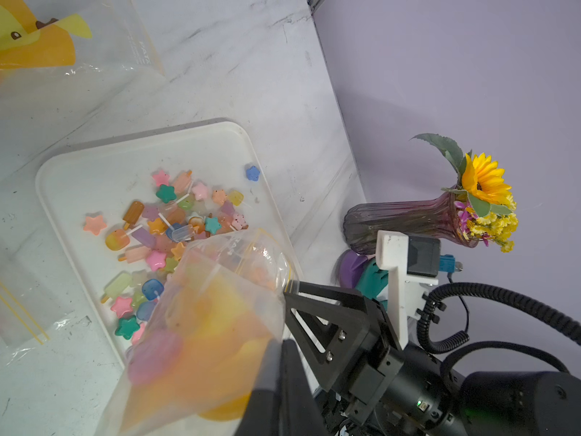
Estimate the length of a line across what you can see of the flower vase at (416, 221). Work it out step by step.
Real size ~ 21.0 cm
Opposite edges: (343, 227), (458, 219)
Size in pixels = sqrt((458 - 343)**2 + (227 - 219)**2) = 115 px
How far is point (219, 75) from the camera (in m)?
0.40
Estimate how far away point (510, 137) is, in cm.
42.9
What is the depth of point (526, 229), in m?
0.45
